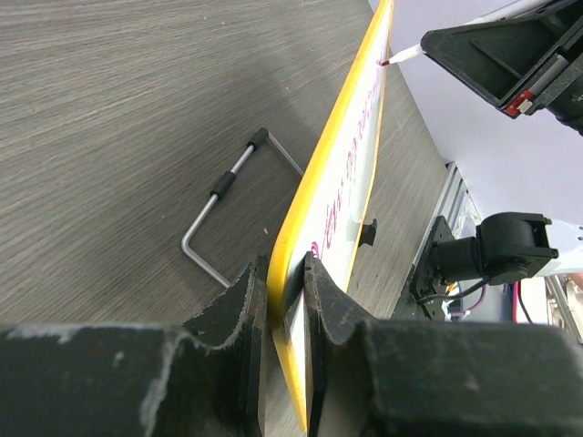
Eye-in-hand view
Input: I'm checking: the point at (184,188) further than 120 mm from the camera?
Output: Yes
Input: I'm checking: the point at (384,28) further than 200 mm from the camera?
Output: Yes
Input: I'm checking: the point at (539,38) further than 500 mm from the camera?
Output: No
Input: I'm checking: the point at (510,41) further than 600 mm from the camera?
Output: No
